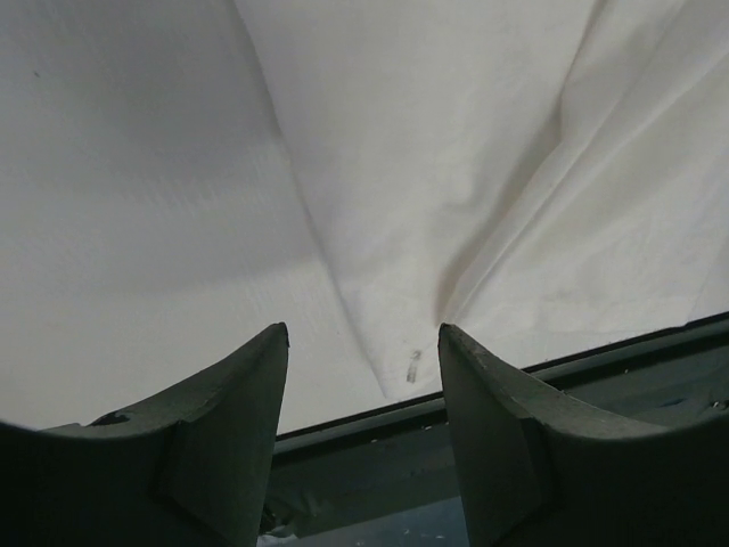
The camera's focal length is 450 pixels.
[INFO] pixel 340,316 depth estimate: 0.23 m
[INFO] estimated 3D distance, pixel 345,26 to pixel 671,245: 0.19 m
[INFO] line length pixel 218,460 to pixel 340,316: 0.15 m
[INFO] lens-to-pixel 565,72 distance: 0.16 m
